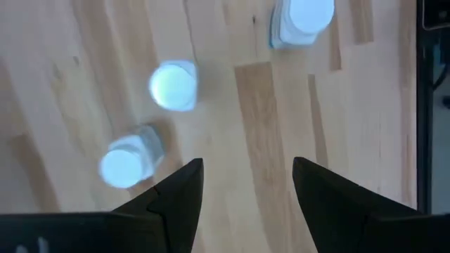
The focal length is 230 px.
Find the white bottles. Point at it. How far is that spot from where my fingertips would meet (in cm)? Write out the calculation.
Where the fingertips would meet: at (248, 168), depth: about 11.0 cm
White bottles: at (172, 86), depth: about 19.1 cm
Forward = object depth - fingertip depth = 19.1 - 11.0 = 8.1 cm
Right of the fingertips: about -5.6 cm
Down from the fingertips: about -5.5 cm
Distance = sqrt(forward^2 + right^2 + down^2) = sqrt(8.1^2 + (-5.6)^2 + (-5.5)^2) = 11.3 cm
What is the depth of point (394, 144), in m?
0.303
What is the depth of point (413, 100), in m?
0.291
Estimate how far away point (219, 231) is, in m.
0.318
